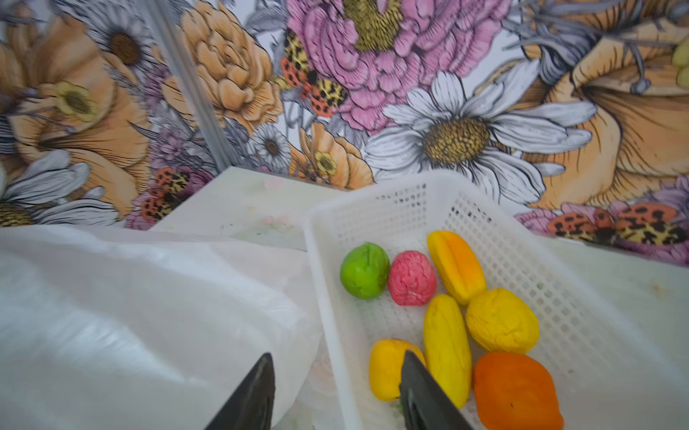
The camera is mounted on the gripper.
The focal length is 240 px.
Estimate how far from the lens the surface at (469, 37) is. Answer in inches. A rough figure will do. Close to 13 inches.
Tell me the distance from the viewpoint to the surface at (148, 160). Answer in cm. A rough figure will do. Roughly 59 centimetres from the viewpoint.
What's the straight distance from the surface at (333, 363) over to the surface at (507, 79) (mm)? I get 407 millimetres.
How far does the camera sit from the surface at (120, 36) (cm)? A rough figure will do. Looks like 49 centimetres.
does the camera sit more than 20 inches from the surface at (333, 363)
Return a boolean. false
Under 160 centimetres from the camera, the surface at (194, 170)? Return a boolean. true
